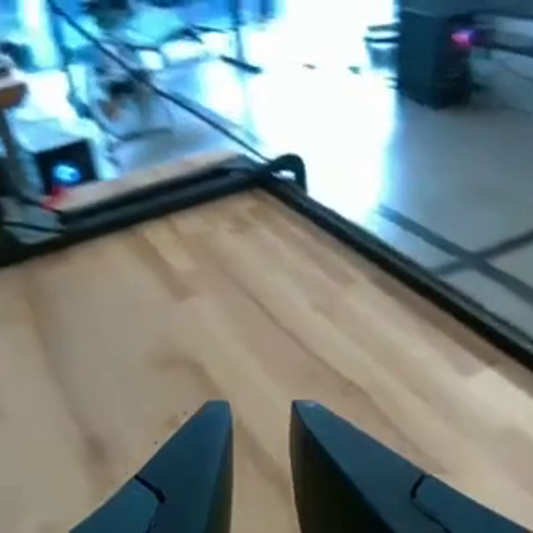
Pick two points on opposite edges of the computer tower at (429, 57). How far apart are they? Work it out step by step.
Real size ≈ 39.1 cm
Endpoints: (396, 57), (469, 59)
Apparent size = √((469 - 396)² + (59 - 57)²) = 73 px
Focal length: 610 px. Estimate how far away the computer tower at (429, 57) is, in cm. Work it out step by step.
Depth = focal length · real size / apparent size = 610 · 39.1 / 73 = 326.7 cm
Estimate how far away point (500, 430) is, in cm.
44.8
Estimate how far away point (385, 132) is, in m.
3.210
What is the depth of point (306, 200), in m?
0.766
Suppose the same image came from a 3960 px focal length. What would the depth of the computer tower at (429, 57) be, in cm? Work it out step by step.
Depth = focal length · real size / apparent size = 3960 · 39.1 / 73 = 2121.0 cm
